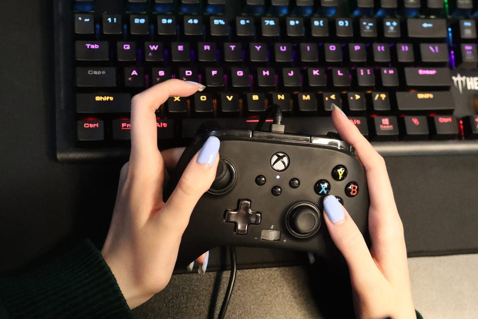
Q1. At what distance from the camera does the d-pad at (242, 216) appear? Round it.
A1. About 38 cm from the camera.

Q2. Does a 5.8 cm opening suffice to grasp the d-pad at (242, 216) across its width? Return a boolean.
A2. True

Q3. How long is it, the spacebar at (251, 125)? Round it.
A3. It's about 12 cm long.

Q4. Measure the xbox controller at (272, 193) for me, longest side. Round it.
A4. Approximately 14 cm.

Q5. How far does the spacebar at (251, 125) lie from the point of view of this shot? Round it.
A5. Maybe 43 cm.

